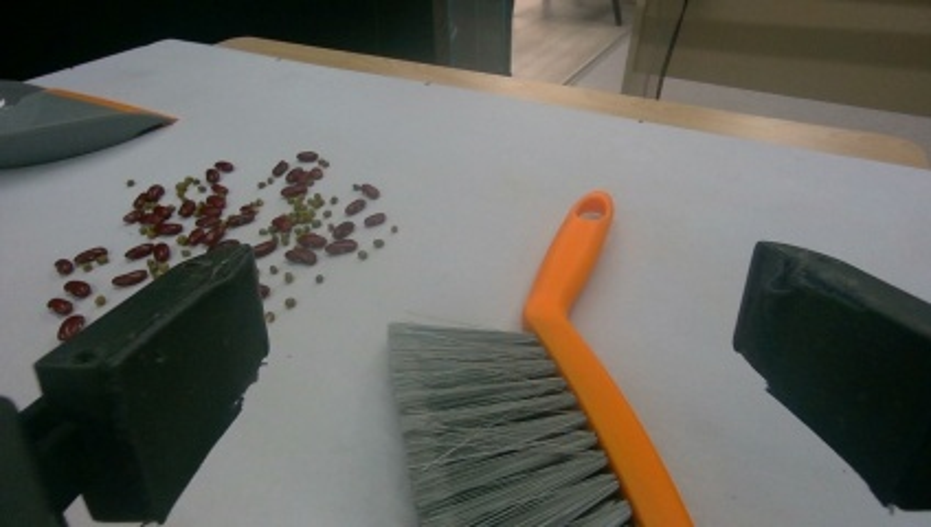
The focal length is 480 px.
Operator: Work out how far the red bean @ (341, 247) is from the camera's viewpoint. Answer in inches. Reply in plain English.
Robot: The z-distance from the camera to the red bean @ (341, 247) is 10.3 inches.
